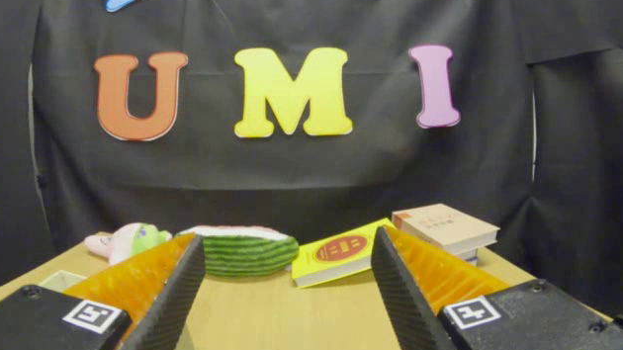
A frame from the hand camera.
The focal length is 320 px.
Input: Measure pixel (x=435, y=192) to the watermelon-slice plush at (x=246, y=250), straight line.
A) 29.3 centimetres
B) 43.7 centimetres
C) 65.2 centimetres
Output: C) 65.2 centimetres
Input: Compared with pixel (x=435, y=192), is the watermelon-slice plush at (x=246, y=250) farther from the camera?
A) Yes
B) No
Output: B) No
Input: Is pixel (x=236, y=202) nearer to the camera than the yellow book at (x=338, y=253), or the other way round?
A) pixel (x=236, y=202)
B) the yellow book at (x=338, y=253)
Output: B) the yellow book at (x=338, y=253)
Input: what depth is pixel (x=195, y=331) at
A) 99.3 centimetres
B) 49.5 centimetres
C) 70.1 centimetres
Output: B) 49.5 centimetres
